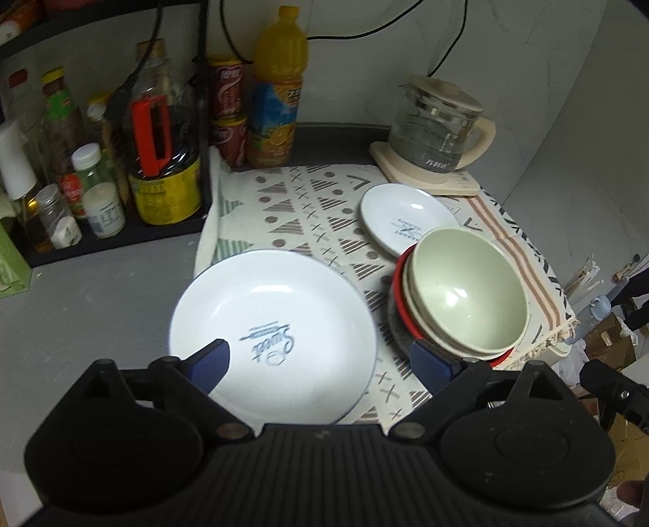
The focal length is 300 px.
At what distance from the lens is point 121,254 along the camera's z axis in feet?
1.153

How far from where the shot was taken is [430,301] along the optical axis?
0.353 metres

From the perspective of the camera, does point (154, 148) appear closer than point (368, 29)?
Yes

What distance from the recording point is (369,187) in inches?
20.44

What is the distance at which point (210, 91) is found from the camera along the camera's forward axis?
381mm

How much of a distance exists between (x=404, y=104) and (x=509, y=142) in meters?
0.580

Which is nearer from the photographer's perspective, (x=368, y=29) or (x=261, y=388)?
(x=261, y=388)

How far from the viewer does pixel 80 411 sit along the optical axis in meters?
0.052

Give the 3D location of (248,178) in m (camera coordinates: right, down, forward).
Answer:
(-0.123, -0.154, 0.475)

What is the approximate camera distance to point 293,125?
0.462 m

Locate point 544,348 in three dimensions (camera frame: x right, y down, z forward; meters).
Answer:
(0.392, 0.138, 0.416)

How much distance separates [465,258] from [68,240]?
0.534 metres

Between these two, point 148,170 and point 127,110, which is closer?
point 127,110

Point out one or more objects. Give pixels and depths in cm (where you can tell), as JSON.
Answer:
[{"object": "small plate", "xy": [406, 219], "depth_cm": 48.1}, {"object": "glass kettle", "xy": [436, 130]}, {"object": "patterned cloth", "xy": [308, 203], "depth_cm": 46.8}, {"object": "big plate", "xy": [272, 324], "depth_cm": 32.4}]

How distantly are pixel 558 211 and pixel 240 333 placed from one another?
1.152m

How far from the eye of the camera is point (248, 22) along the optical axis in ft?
1.128

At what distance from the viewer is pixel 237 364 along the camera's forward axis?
0.948 ft

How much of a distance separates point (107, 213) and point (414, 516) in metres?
0.431
